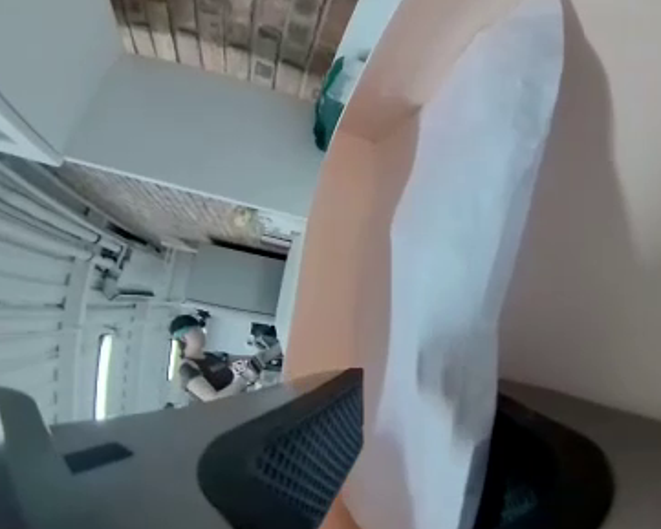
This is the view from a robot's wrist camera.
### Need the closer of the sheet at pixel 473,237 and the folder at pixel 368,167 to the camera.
the sheet

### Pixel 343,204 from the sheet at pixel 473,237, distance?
4.1 in

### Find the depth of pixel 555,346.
3.1 in

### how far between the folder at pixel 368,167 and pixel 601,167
6.4 in

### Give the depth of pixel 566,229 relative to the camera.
2.5 in

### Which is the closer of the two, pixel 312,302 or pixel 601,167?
pixel 601,167

